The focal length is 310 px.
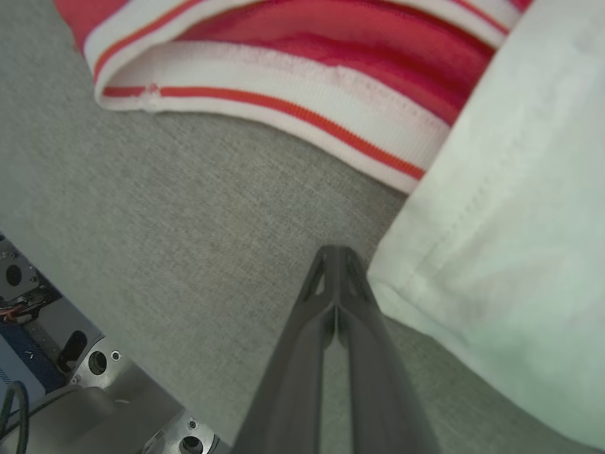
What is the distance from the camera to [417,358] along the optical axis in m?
0.092

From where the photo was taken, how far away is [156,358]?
12.6cm

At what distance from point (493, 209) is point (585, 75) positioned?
0.036 m

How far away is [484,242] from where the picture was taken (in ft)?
0.238

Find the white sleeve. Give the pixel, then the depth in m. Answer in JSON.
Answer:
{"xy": [552, 221], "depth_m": 0.068}

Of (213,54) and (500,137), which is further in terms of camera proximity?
(213,54)

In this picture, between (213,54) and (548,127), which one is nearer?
(548,127)

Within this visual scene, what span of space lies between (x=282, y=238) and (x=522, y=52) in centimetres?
7.8

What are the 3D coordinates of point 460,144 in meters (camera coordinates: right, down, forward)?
(0.037, -0.019, 0.069)

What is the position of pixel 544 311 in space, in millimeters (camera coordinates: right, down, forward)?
(61, 21, 72)

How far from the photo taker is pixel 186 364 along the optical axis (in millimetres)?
120

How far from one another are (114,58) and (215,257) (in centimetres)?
6.7

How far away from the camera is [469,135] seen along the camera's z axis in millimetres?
68

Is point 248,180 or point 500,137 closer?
point 500,137

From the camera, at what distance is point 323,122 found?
0.083 m

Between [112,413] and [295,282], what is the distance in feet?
0.932

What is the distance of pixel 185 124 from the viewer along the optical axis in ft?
0.333

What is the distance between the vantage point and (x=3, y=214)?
0.138m
